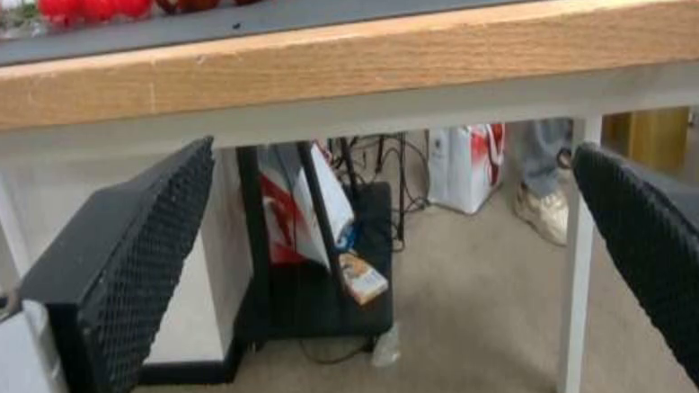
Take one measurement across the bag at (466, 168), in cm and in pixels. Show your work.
Physical size ≈ 30.0 cm
Edges: (429, 168), (502, 168)
Apparent size = 502 - 429 = 73 px
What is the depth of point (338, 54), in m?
0.202
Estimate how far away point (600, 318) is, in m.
1.162
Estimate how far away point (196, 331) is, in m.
1.120
